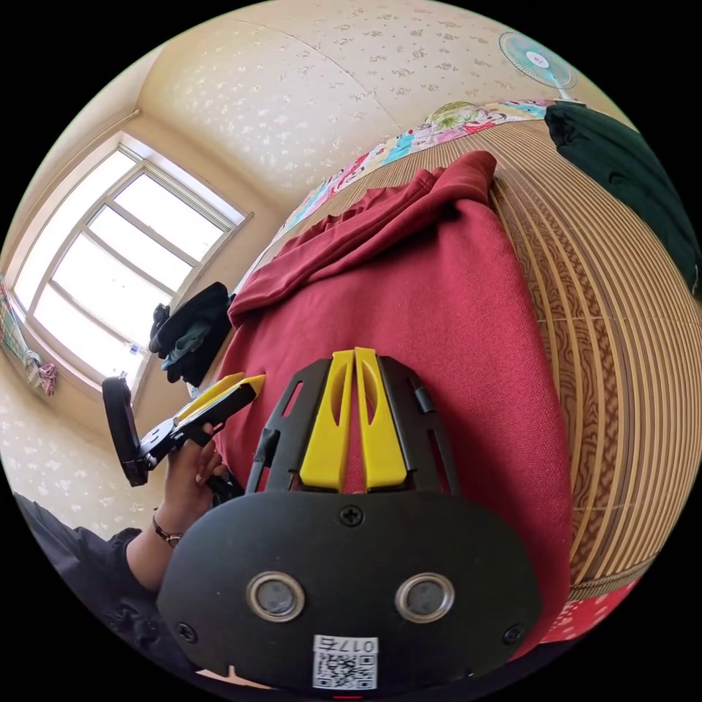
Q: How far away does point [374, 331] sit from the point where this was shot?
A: 149 millimetres
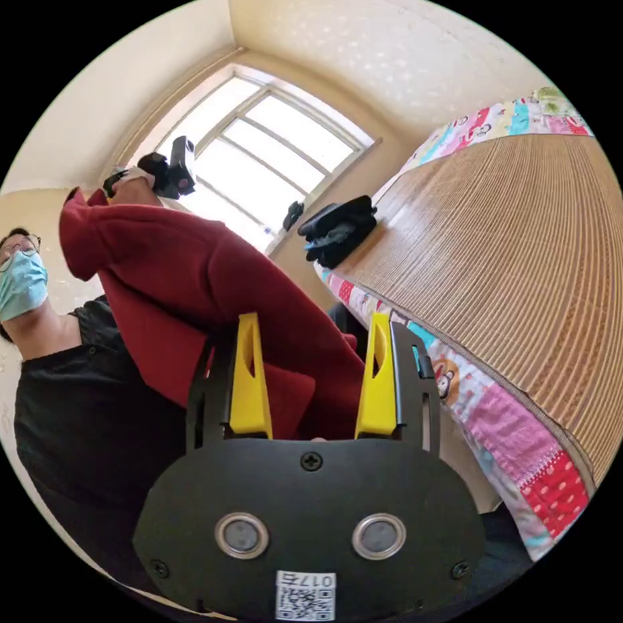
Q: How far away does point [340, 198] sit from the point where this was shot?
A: 1301 millimetres
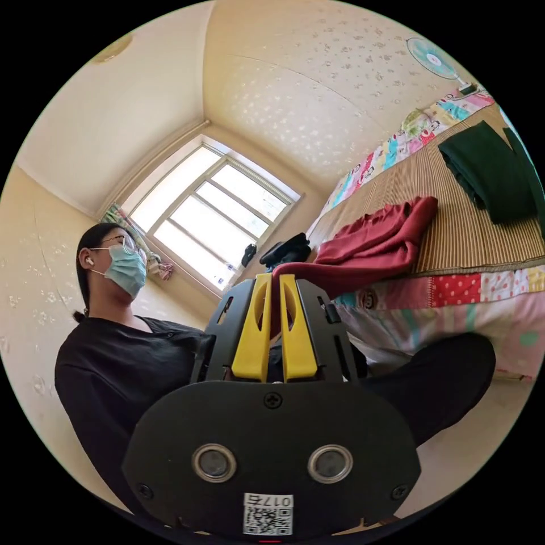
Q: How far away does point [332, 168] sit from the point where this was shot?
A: 1426 millimetres
